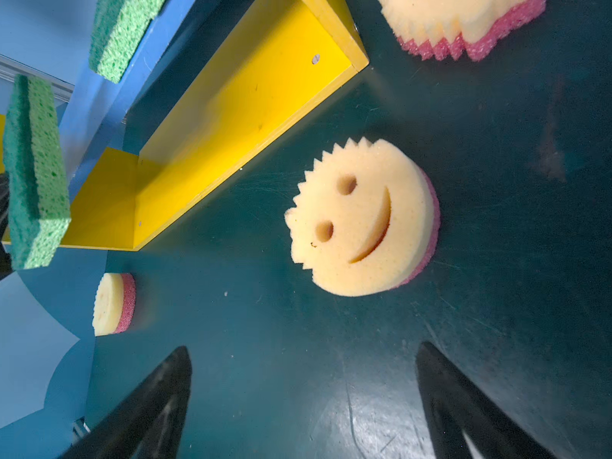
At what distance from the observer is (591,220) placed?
134 millimetres

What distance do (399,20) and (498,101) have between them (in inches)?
3.26

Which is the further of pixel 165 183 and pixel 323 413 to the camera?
pixel 165 183

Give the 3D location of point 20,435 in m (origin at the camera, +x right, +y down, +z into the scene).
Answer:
(-0.588, 0.395, 0.546)

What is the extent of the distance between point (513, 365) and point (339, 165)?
0.481 ft

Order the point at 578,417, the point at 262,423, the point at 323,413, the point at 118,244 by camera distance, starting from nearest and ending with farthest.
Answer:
the point at 578,417, the point at 323,413, the point at 262,423, the point at 118,244

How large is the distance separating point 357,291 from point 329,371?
0.290 feet

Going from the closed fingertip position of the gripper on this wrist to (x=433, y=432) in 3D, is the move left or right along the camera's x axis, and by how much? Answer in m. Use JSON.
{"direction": "right", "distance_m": 0.046}

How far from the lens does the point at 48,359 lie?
577 mm

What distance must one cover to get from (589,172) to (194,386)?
1.312ft

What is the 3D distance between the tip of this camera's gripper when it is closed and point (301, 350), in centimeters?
14.7

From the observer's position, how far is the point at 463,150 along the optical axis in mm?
171

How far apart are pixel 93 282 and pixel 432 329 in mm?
768

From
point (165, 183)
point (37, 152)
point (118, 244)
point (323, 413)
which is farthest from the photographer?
point (118, 244)

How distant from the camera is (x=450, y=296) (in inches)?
6.65

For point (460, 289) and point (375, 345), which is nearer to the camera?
point (460, 289)

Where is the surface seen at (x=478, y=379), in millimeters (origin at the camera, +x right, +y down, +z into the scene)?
(98, 79, 157)

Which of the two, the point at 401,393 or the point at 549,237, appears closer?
the point at 549,237

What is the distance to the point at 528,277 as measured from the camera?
0.482ft

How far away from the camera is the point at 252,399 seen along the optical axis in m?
0.265

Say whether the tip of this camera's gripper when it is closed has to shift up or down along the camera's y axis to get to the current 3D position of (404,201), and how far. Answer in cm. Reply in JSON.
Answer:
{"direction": "up", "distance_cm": 5.9}

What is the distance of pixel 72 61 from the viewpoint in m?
0.546

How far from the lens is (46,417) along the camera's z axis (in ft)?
1.882

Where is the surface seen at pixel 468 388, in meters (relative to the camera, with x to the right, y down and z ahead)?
(0.044, 0.040, 0.075)

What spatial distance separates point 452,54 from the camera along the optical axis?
175 millimetres

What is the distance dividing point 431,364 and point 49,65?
2.900ft

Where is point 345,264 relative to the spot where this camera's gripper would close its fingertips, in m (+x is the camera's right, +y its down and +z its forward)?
(0.030, -0.022, 0.074)
